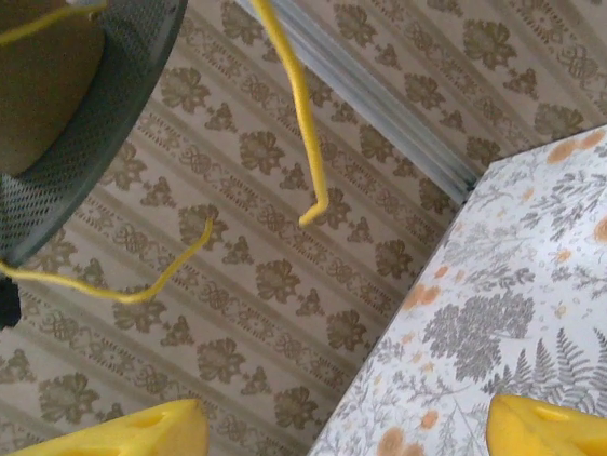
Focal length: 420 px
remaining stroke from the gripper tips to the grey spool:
93 mm
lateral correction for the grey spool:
124 mm to the left
